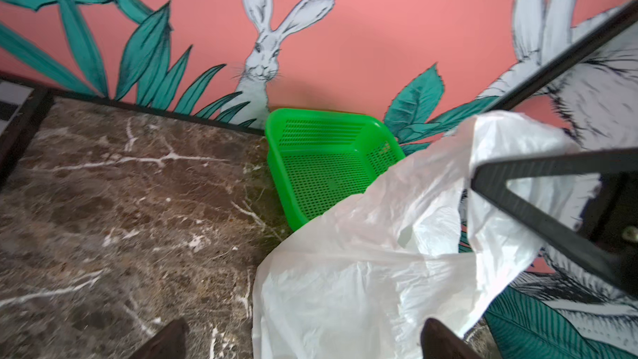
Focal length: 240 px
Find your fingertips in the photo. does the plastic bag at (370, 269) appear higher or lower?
higher

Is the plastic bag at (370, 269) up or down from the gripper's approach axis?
down

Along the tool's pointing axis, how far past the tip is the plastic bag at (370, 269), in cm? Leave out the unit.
8.9

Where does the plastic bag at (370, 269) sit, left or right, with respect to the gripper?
right

